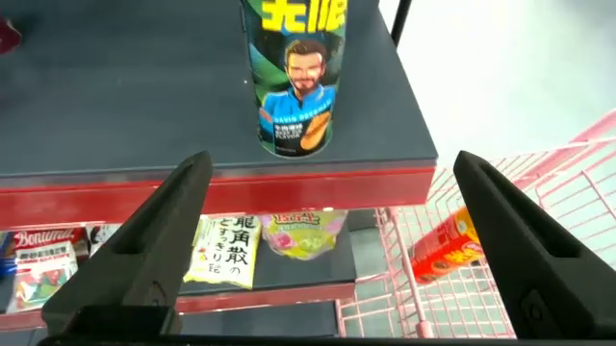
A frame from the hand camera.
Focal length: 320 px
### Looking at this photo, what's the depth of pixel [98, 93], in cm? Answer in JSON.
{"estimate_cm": 29.9}

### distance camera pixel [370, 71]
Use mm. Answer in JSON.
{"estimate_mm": 325}

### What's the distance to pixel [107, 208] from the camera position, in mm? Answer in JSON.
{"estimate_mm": 251}

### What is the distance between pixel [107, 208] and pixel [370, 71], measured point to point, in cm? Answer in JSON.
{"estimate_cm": 27.0}

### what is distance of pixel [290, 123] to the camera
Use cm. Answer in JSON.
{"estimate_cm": 21.5}

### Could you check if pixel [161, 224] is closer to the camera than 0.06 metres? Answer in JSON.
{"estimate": false}

